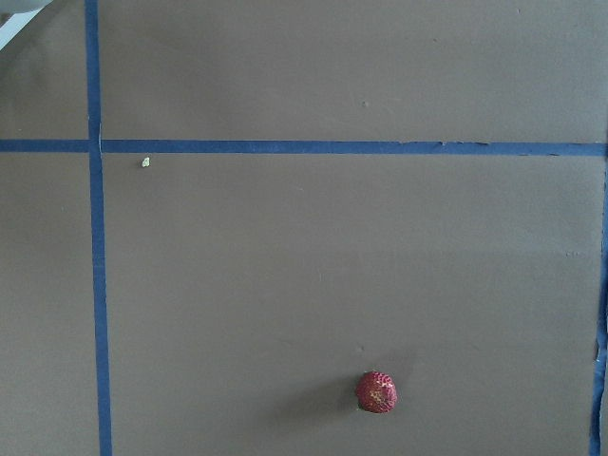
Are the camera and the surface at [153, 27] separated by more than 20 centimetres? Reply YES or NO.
YES.
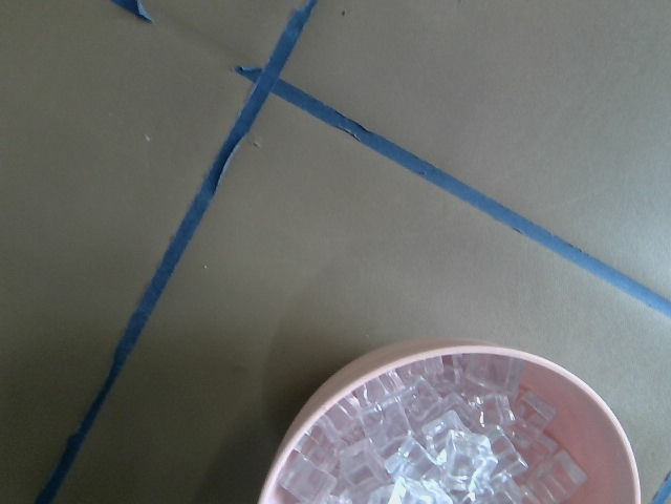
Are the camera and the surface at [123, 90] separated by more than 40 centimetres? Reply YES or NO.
NO.
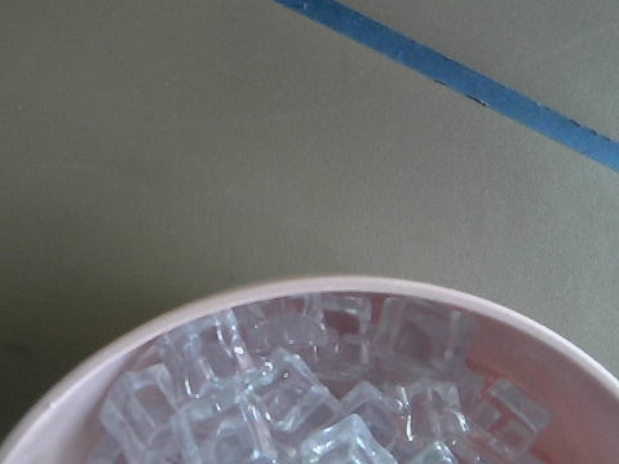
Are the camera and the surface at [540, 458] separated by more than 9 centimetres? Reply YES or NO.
YES.
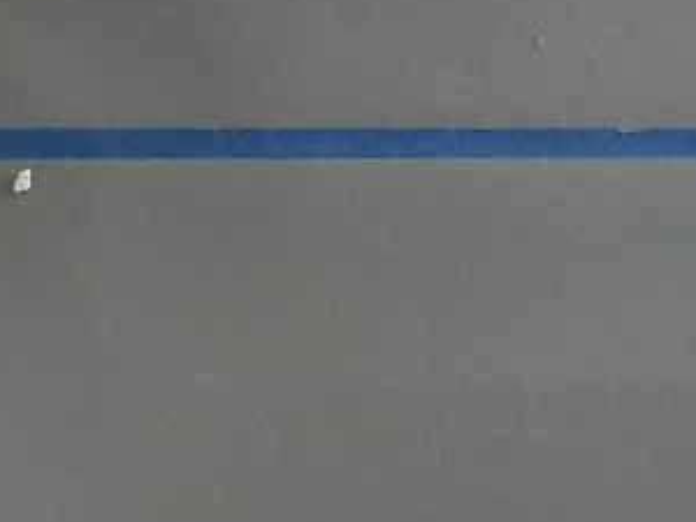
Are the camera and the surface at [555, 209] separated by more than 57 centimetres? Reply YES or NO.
NO.
